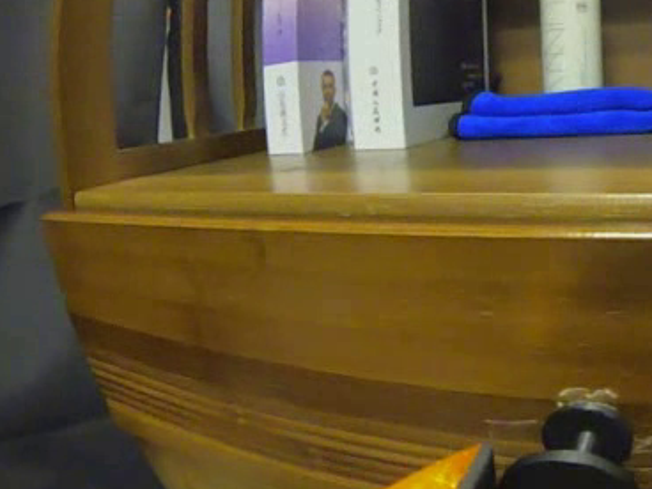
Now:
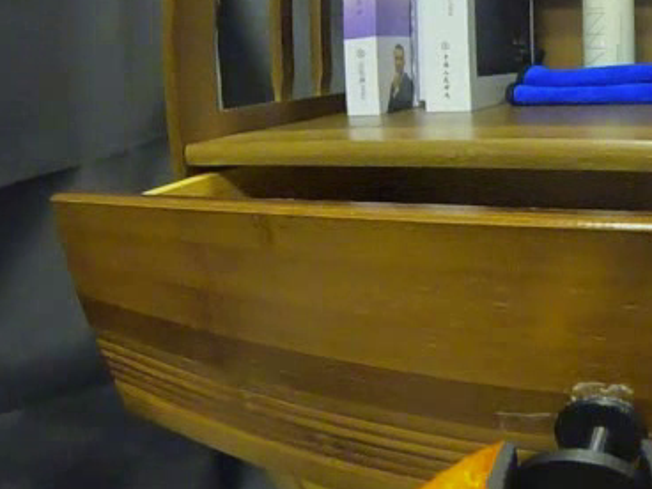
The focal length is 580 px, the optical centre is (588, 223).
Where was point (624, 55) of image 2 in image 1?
[589, 78]
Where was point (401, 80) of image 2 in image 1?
[331, 112]
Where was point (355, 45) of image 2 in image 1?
[275, 72]
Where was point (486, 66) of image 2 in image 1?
[425, 94]
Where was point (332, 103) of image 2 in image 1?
[252, 140]
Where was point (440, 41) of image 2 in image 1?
[368, 65]
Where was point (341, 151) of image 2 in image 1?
[226, 208]
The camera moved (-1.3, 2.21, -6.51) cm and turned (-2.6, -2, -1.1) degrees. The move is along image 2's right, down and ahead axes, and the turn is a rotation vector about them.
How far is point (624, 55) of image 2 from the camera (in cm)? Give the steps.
In image 1: (589, 78)
Lens distortion: too large to triangulate
Estimated depth ≈ 47.2 cm
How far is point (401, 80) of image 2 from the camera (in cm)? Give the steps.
In image 1: (331, 112)
Lens distortion: too large to triangulate
Estimated depth ≈ 41.7 cm
